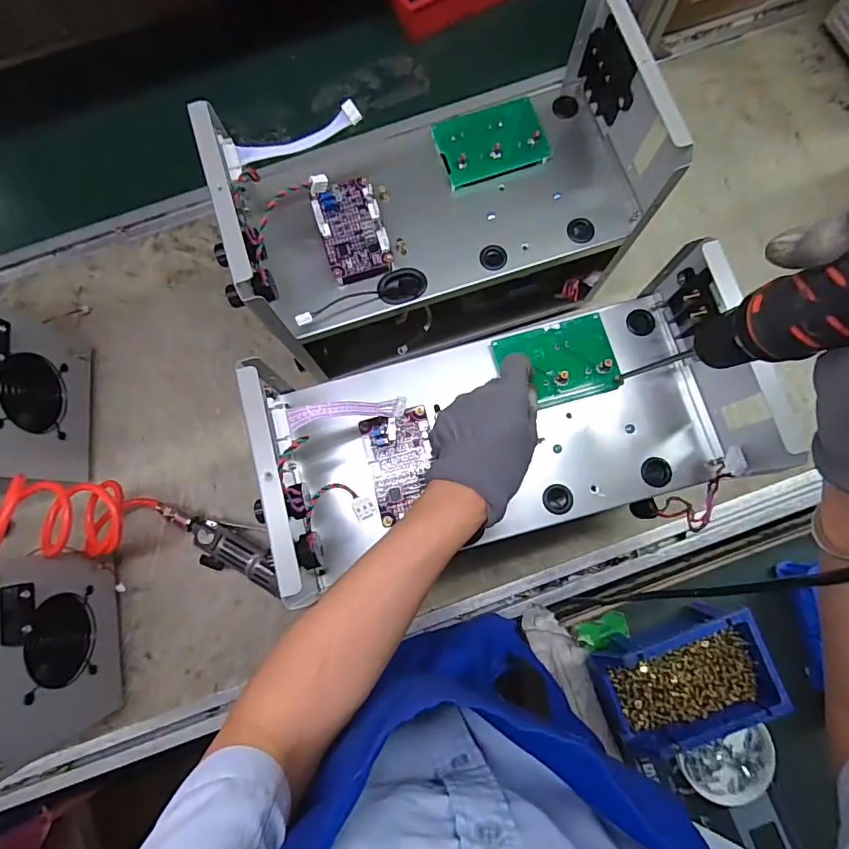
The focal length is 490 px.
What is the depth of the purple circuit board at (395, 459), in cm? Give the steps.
Edges: (364, 419), (390, 528)
Actual size ≈ 9.4 cm
Apparent size = √((390 − 364)² + (528 − 419)²) = 112 px
Depth = focal length × actual size / apparent size = 490 × 9.4 / 112 = 41.1 cm
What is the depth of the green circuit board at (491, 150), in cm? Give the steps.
Edges: (441, 158), (542, 127)
Actual size ≈ 10.6 cm
Apparent size = √((542 − 441)² + (158 − 127)²) = 106 px
Depth = focal length × actual size / apparent size = 490 × 10.6 / 106 = 49.0 cm
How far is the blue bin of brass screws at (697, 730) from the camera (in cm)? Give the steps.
Edges: (606, 717), (767, 647)
Actual size ≈ 18.2 cm
Apparent size = √((767 − 606)² + (717 − 647)²) = 176 px
Depth = focal length × actual size / apparent size = 490 × 18.2 / 176 = 50.7 cm
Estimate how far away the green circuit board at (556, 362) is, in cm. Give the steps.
Edges: (495, 364), (606, 333)
Actual size ≈ 10.5 cm
Apparent size = √((606 − 495)² + (364 − 333)²) = 115 px
Depth = focal length × actual size / apparent size = 490 × 10.5 / 115 = 44.7 cm
